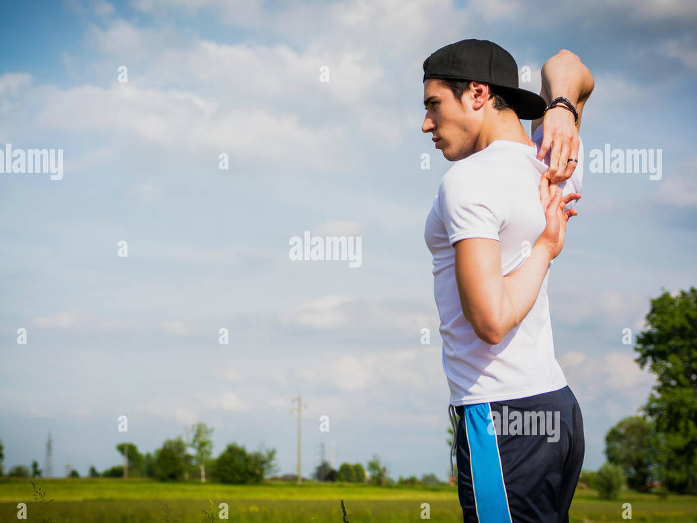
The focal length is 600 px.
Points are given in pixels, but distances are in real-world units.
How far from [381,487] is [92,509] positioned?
38683mm

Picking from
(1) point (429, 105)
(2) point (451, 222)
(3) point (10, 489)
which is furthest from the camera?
(3) point (10, 489)

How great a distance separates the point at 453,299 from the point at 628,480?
71572 mm

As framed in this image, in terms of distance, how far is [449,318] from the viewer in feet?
7.87

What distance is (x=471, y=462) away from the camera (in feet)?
7.53

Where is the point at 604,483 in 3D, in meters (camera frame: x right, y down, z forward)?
(20.49, 17.82, 48.68)

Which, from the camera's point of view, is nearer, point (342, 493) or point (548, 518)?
point (548, 518)

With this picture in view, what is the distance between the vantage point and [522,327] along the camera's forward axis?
236 centimetres

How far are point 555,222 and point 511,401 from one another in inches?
29.0

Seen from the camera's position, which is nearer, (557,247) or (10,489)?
(557,247)

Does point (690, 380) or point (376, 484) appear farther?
point (376, 484)

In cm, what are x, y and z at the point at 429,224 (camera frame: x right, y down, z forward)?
(32, -15, 244)

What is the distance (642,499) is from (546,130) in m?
52.8

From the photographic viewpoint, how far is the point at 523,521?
87.8 inches

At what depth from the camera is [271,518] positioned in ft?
51.3

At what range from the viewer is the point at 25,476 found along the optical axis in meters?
66.7

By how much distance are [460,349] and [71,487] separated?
52816mm

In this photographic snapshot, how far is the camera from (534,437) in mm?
2272

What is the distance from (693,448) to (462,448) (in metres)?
36.4

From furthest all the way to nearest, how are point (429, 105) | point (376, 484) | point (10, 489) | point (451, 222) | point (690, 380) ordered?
point (376, 484) > point (10, 489) > point (690, 380) > point (429, 105) > point (451, 222)

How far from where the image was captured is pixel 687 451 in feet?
108

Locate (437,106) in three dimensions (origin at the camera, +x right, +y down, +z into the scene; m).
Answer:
(0.37, -0.65, 2.56)

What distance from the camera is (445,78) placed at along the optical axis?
2.51m
